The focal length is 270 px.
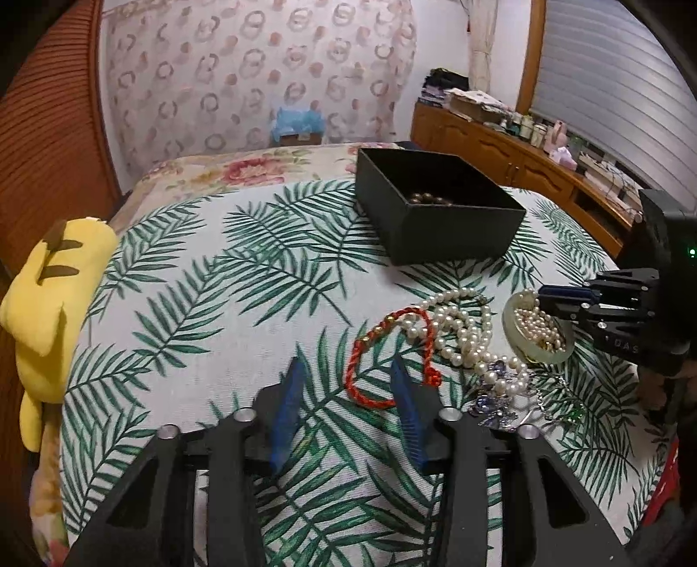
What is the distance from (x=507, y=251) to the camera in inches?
9.65

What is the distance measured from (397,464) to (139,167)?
2354 millimetres

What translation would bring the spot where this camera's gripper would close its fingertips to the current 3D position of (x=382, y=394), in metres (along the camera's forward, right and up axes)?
(0.010, 0.019, -0.019)

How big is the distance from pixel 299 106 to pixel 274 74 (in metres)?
0.330

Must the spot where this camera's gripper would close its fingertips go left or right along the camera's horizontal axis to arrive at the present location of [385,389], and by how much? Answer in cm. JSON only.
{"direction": "right", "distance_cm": 2.1}

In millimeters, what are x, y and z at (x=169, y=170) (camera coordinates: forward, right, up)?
(931, -824, 580)

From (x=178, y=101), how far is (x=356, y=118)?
1372 millimetres

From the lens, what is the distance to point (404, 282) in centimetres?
20.0

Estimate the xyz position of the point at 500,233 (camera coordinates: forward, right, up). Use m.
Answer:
(0.209, 0.136, 0.057)

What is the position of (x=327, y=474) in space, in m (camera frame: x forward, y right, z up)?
(0.109, -0.010, -0.086)

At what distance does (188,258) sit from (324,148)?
123.4 centimetres

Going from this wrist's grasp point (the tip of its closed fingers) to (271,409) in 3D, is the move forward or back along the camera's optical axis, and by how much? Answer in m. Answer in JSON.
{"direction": "back", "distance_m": 0.049}

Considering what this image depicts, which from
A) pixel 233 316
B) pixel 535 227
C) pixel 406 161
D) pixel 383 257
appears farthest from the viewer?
pixel 535 227

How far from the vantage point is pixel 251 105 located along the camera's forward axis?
4.826 feet

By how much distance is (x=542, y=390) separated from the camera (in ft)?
0.466

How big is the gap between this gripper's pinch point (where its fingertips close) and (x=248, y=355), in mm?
62

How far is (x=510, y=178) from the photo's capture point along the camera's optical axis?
4.020ft

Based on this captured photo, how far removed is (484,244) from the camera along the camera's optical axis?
0.214m

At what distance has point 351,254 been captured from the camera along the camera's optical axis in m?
0.217

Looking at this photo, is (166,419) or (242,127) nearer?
(166,419)

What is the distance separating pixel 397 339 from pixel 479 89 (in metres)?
2.292

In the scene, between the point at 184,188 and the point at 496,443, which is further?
the point at 184,188

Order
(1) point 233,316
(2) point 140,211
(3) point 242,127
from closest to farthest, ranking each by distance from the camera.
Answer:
(1) point 233,316
(2) point 140,211
(3) point 242,127

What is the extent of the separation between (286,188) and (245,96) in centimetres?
183.1

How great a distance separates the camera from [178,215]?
0.246 metres

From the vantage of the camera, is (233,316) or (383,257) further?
(383,257)

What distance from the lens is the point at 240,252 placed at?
21.0 cm
